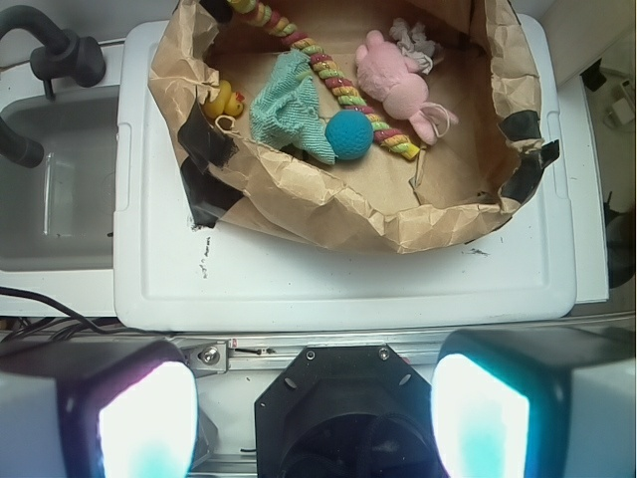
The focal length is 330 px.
How much distance separates the camera from the brown paper bowl at pixel (328, 199)?
20.9 centimetres.
At what distance from the camera does the spot at (242, 128) appear?
31.9 centimetres.
I want to know how far the spot at (466, 218) is from the camera.
21.8 centimetres.
